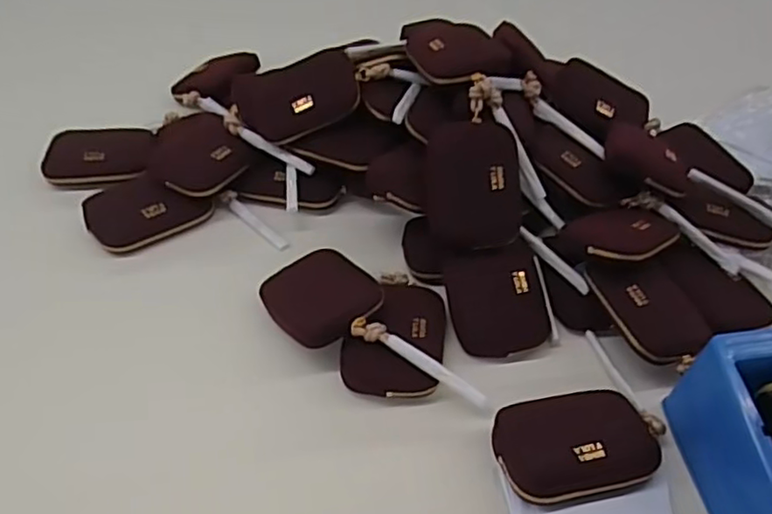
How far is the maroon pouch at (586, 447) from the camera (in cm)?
47.6
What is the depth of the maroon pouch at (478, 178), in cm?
57.3
